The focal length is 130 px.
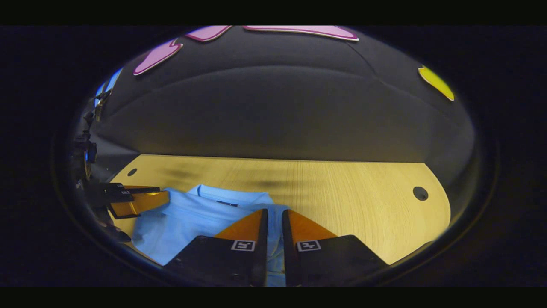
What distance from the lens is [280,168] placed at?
0.30m

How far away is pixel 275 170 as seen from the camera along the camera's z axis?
0.29 m

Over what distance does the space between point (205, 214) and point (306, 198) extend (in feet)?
0.61

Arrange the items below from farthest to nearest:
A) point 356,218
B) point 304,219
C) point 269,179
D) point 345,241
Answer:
point 269,179 > point 356,218 > point 304,219 > point 345,241

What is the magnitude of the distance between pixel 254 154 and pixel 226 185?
121mm

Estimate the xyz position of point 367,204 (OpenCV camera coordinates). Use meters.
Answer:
(0.185, 0.090, 0.190)

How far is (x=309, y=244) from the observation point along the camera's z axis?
0.220ft

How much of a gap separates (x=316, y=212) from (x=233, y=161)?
0.24 m

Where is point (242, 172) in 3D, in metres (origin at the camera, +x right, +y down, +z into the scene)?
(-0.072, 0.021, 0.294)

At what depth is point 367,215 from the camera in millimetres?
169

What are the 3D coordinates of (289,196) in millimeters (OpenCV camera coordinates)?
(29, 67, 230)

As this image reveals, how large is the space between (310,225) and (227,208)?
0.15m

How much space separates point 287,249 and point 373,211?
21.9 cm

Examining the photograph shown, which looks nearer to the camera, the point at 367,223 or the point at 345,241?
the point at 345,241

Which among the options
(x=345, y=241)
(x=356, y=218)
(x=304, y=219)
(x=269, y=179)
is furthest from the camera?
(x=269, y=179)

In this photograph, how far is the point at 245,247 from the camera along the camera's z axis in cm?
6.4

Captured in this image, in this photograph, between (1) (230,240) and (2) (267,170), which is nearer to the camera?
(1) (230,240)

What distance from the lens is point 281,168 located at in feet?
0.98

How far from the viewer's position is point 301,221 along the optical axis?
0.363 feet

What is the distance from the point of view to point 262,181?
0.880 feet

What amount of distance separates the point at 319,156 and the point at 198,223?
0.32 metres

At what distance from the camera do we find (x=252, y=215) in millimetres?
125

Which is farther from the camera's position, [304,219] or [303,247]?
[304,219]
